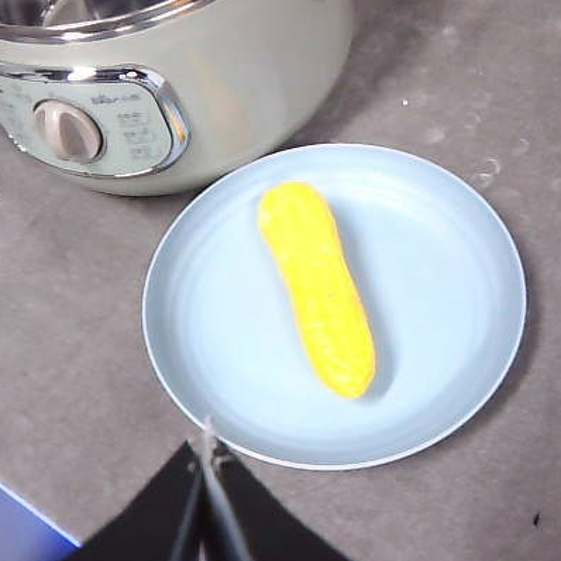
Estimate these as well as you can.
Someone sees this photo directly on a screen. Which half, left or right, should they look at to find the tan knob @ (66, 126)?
Left
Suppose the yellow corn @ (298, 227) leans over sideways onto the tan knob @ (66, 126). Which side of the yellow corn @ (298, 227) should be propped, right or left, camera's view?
Left
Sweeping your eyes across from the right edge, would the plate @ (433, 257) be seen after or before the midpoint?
Before
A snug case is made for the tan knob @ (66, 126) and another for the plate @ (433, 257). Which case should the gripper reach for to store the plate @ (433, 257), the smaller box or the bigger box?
The bigger box
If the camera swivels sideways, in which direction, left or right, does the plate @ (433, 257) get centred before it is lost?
Right
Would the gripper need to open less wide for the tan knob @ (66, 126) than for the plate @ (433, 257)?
Yes
